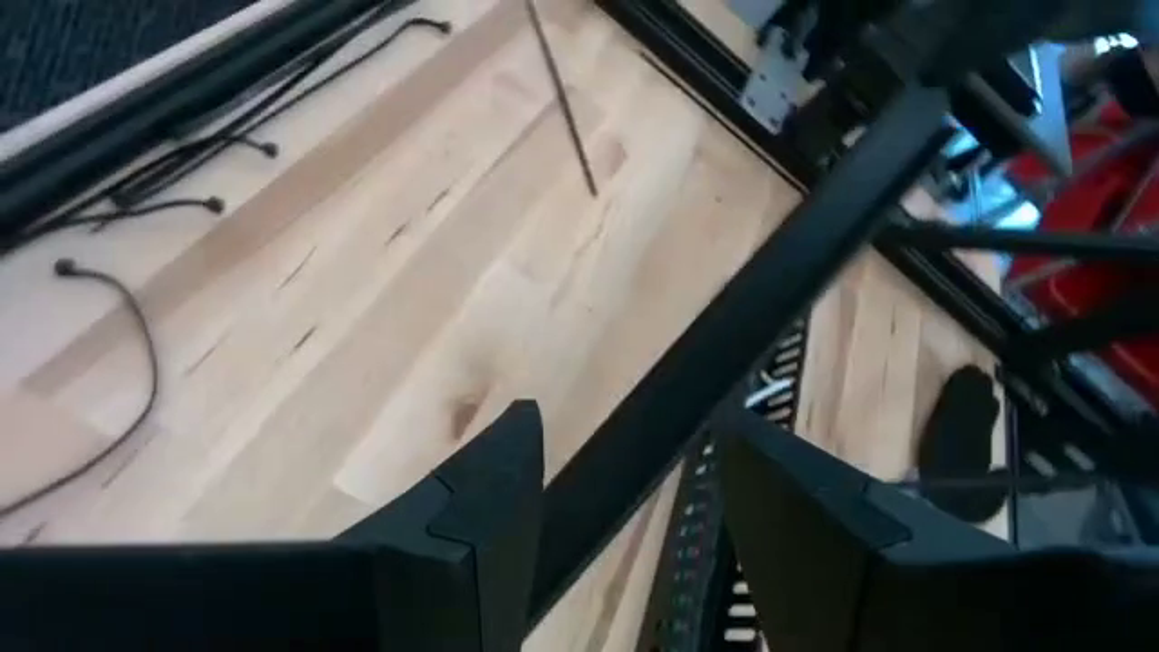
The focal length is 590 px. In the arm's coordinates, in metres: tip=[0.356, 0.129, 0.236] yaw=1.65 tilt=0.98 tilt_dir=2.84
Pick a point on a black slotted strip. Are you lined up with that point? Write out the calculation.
Black slotted strip: at (698, 616)
Where the gripper would land if lowered vertically: (373, 583)
Error right in the image ≈ 0.187 m
Error up in the image ≈ -0.009 m
Image right, in the arm's axes = (cos(yaw), sin(yaw)) = (cos(1.65), sin(1.65)) = (-0.079, 0.997)
Image up, in the arm's axes = (-sin(yaw), cos(yaw)) = (-0.997, -0.079)
Move = error right × image right + error up × image up = 0.187 × (-0.079, 0.997) + (-0.009) × (-0.997, -0.079) = (-0.006, 0.187) m
Goal = tip + move = (0.356, 0.129) + (-0.006, 0.187) = (0.350, 0.316) m
Length of the move = √((-0.006)² + 0.187²) = 0.187 m
Lined up (within 0.02 m)? 0.187 ≥ 0.02, so no
